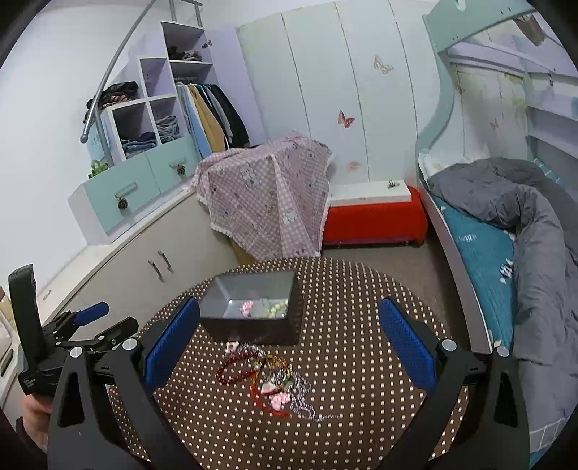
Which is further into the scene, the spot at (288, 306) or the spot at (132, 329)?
spot at (288, 306)
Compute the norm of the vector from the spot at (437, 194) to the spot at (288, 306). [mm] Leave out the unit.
1208
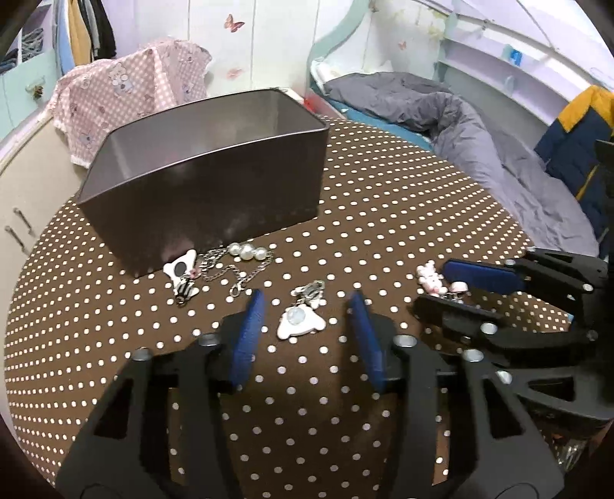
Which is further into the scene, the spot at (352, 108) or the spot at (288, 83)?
spot at (288, 83)
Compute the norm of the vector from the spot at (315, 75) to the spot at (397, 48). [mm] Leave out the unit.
747
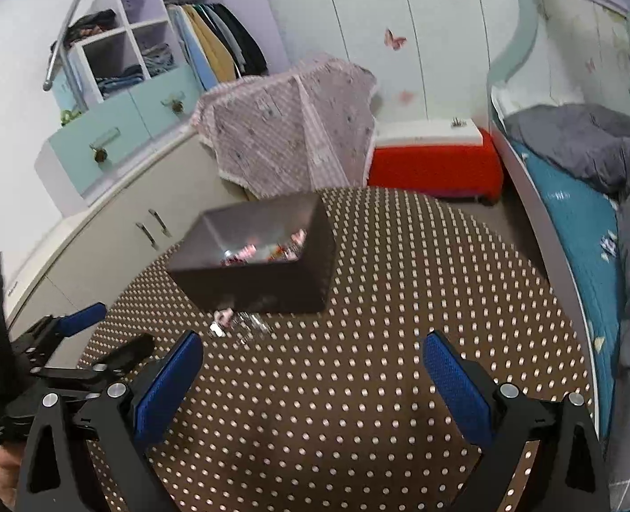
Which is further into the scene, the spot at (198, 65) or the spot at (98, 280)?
spot at (198, 65)
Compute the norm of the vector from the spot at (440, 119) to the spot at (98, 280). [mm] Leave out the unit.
1708
